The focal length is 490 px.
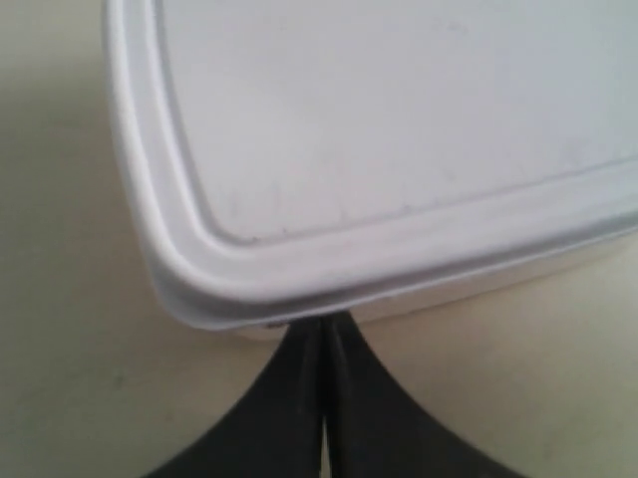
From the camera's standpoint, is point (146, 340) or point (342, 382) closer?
point (342, 382)

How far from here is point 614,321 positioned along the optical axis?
6.52 inches

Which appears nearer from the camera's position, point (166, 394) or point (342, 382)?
point (342, 382)

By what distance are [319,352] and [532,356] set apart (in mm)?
96

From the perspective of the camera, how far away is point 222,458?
62 mm

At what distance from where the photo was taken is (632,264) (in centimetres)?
17.5

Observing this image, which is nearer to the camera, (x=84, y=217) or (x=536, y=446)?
(x=536, y=446)

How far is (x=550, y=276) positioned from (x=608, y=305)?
20 mm

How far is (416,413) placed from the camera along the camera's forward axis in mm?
74

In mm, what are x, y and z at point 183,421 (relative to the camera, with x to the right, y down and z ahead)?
(-40, 61, 147)

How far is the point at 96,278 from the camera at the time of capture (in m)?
0.165

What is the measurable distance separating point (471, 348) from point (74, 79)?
0.596 feet

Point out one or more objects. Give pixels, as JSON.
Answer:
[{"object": "container", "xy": [399, 130]}]

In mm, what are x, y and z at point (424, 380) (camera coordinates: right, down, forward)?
(34, 52, 155)

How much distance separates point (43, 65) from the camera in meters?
0.202

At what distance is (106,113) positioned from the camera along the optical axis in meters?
0.194

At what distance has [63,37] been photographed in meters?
0.209
